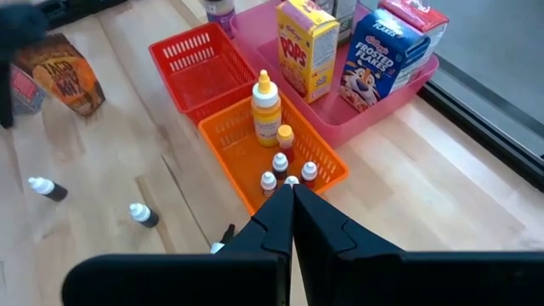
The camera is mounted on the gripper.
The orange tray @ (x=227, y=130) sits 36.2 cm from the camera.
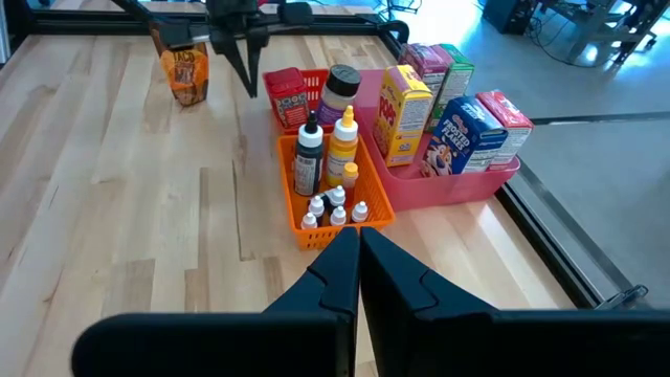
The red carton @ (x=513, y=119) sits 39.9 cm from the camera.
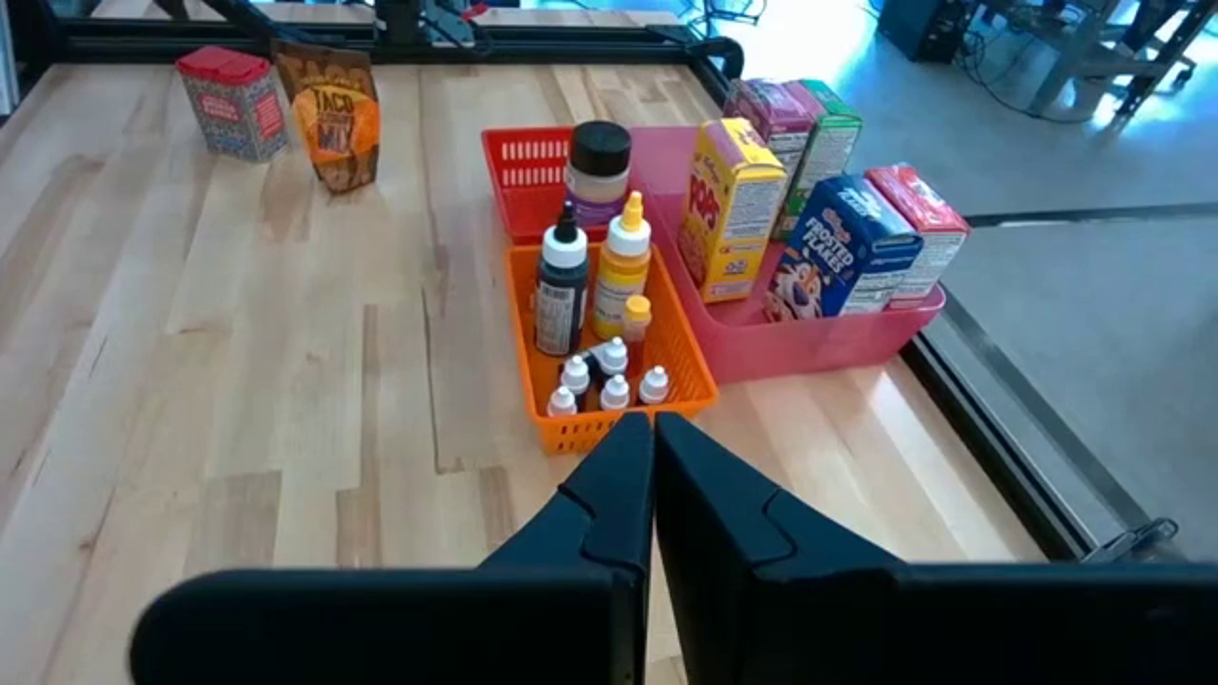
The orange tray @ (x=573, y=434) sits 37.2 cm from the camera.
